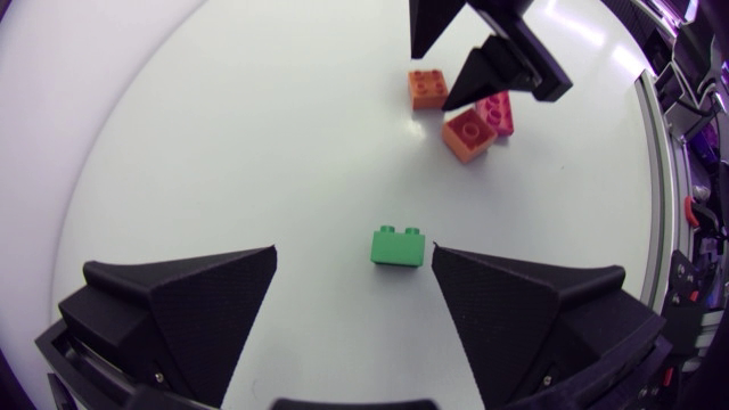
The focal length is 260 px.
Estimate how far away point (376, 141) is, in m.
0.211
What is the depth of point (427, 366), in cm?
14.4
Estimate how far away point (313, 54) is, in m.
0.265
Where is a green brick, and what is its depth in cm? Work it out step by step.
Pixel: (400, 246)
Edge pixels: (371, 243), (424, 248)
Size in pixels = √((424 − 371)² + (248 − 243)²) = 53 px
Physical size ≈ 3.2 cm
Distance = focal length × physical size ÷ size in pixels = 260 × 3.2 ÷ 53 = 15.7 cm
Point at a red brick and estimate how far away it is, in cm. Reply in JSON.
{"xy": [497, 112], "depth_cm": 19.4}
